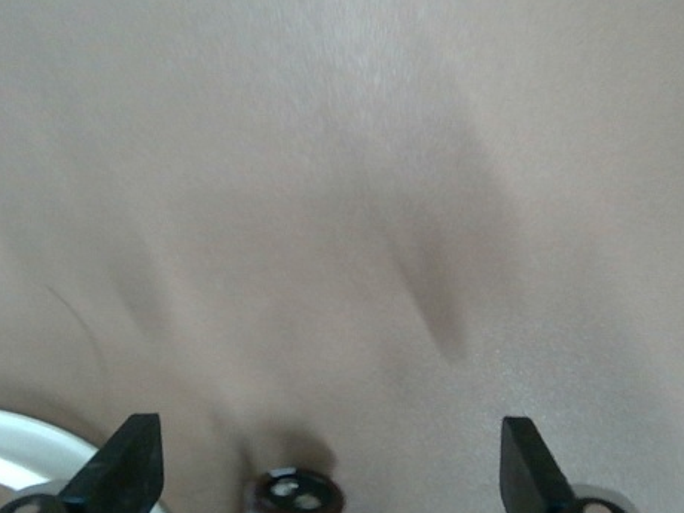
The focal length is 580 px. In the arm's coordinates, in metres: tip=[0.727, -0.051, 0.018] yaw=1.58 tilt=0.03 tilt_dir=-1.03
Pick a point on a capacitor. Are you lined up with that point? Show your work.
Capacitor: pixel (292, 504)
Where the gripper would land: (337, 413)
Gap right in the image ≈ -0.013 m
Gap up in the image ≈ -0.021 m
Image right, in the arm's axes = (cos(yaw), sin(yaw)) = (cos(1.58), sin(1.58)) = (-0.009, 1.000)
Image up, in the arm's axes = (-sin(yaw), cos(yaw)) = (-1.000, -0.009)
Move = gap right × image right + gap up × image up = -0.013 × (-0.009, 1.000) + (-0.021) × (-1.000, -0.009) = (0.021, -0.013) m
Target = tip + move = (0.727, -0.051) + (0.021, -0.013) = (0.748, -0.064) m
Distance to move = √(0.021² + (-0.013)²) = 0.025 m
Lined up (within 0.02 m)? 0.025 ≥ 0.02, so no
